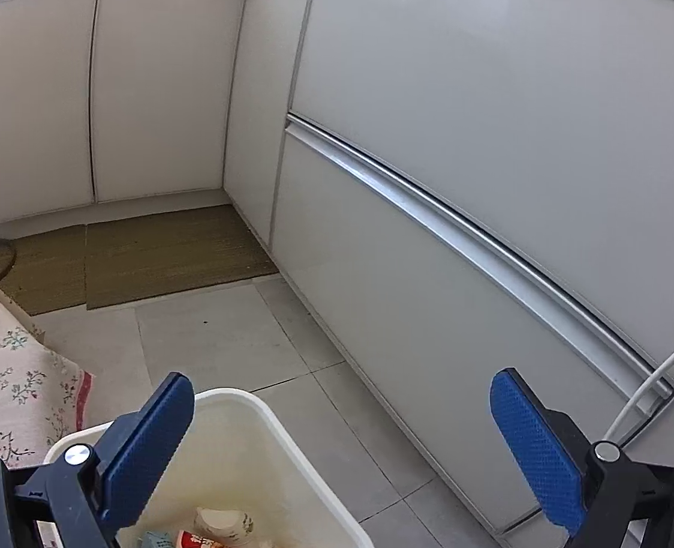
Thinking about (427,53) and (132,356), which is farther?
(132,356)

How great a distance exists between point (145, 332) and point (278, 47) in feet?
2.128

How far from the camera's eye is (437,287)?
0.427 m

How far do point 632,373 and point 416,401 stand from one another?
0.311m

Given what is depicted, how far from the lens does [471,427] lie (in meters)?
0.409

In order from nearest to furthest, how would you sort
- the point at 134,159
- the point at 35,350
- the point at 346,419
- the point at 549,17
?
1. the point at 549,17
2. the point at 35,350
3. the point at 346,419
4. the point at 134,159

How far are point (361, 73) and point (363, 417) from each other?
0.564 metres

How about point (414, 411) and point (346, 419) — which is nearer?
point (414, 411)

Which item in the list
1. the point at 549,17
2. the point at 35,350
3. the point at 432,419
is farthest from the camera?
the point at 432,419

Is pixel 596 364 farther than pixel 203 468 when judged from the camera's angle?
No

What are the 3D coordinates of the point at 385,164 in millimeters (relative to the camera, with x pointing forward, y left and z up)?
(464, -63, 142)

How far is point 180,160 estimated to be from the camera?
968 millimetres

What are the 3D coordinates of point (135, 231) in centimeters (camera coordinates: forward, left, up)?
(95.2, 58.3, 12.1)

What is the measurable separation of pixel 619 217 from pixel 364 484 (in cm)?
51.2

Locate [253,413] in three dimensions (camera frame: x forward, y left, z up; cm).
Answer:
(31.7, 7.7, -12.8)

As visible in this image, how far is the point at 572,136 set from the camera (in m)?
0.255

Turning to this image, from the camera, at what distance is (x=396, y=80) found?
41.8 centimetres

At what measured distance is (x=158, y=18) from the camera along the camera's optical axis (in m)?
0.687

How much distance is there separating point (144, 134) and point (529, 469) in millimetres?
1063

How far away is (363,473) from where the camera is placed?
0.537 meters

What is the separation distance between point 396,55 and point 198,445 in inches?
19.80

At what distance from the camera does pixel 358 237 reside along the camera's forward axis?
544mm

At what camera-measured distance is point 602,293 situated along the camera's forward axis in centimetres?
25.7
